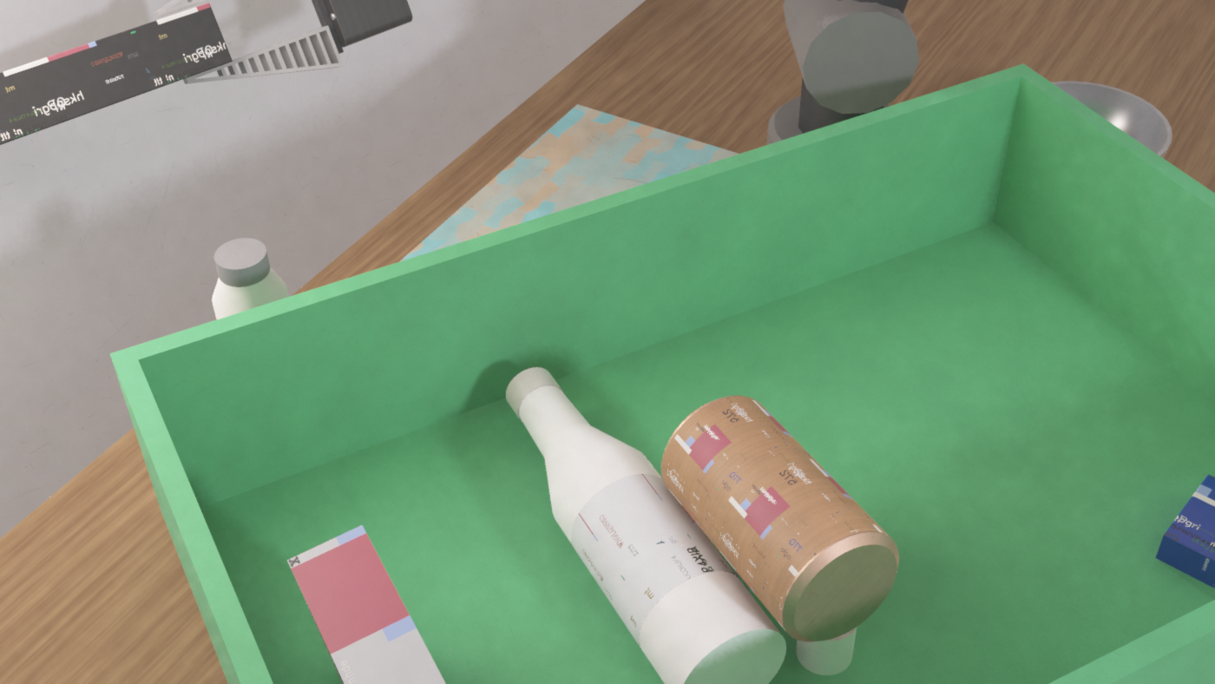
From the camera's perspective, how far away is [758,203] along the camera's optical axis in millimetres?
893

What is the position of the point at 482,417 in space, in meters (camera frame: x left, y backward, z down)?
(0.076, -0.875, 0.046)

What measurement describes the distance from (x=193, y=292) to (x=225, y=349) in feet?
1.54

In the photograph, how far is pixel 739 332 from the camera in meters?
0.93

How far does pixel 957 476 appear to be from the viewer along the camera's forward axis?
83.2cm

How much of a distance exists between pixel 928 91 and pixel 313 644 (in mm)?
677

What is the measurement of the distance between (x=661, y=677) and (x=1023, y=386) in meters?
0.33

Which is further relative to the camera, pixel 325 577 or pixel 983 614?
pixel 983 614

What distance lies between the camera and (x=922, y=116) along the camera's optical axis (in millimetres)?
917

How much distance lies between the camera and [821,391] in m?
0.89

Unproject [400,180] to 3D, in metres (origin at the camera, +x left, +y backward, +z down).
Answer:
(0.204, -1.421, -0.158)

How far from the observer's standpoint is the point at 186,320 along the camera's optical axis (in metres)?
1.21

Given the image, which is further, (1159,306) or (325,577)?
(1159,306)

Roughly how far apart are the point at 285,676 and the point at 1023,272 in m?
0.55

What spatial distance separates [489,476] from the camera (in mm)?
838

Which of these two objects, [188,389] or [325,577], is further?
[188,389]

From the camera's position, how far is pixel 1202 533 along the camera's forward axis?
2.523 feet
